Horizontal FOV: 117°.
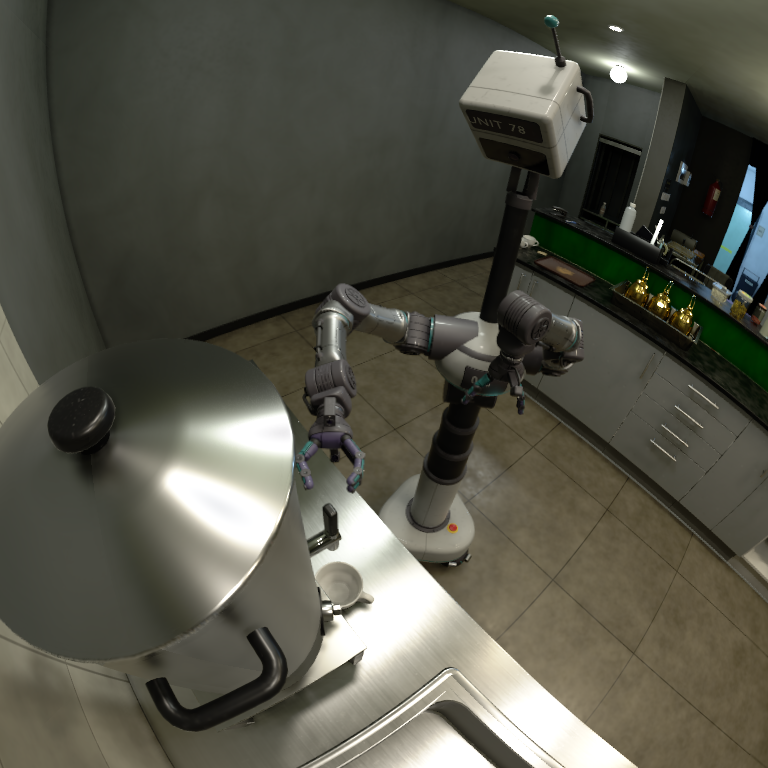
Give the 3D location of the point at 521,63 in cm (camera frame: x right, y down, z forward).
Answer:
(24.4, -56.9, 46.8)

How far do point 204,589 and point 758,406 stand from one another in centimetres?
223.9

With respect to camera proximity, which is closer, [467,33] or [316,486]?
[316,486]

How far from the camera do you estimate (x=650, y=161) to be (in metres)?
2.737

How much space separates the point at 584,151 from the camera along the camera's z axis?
4007mm

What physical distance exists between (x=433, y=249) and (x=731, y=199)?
4149 mm

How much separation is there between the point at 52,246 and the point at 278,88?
1687 mm

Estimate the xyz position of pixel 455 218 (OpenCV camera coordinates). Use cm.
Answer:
(74.6, -172.6, 363.4)

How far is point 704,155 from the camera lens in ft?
9.813

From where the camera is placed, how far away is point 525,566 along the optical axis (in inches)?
61.69

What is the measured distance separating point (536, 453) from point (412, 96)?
112.34 inches

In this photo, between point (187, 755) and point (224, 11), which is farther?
point (224, 11)

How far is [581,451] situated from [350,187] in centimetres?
254.5

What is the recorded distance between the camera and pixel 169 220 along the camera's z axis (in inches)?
77.77

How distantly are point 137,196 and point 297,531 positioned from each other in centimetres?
242.1

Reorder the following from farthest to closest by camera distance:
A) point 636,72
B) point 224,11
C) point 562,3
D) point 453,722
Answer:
point 636,72, point 562,3, point 224,11, point 453,722

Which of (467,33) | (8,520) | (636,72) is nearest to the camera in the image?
(8,520)

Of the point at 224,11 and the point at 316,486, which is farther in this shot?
the point at 224,11

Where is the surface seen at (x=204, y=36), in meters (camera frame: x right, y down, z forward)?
(-1.041, -2.016, 1.345)

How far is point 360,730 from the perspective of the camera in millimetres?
435

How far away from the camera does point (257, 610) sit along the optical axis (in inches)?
6.76

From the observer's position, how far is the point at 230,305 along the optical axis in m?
2.652

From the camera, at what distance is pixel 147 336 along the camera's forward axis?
2318 mm
